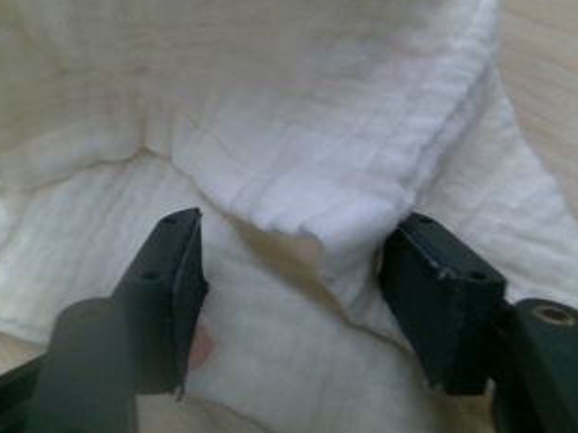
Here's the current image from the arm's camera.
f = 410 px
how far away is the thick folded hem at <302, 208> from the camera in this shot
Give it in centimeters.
It's roughly 8.9 cm from the lens.
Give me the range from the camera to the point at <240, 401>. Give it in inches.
About 3.9 in.
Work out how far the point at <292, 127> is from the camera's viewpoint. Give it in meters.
0.099 m or so.
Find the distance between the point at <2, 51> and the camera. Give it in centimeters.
Its depth is about 7.8 cm.
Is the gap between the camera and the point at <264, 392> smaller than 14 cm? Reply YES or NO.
YES
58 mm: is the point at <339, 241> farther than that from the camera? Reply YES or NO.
YES
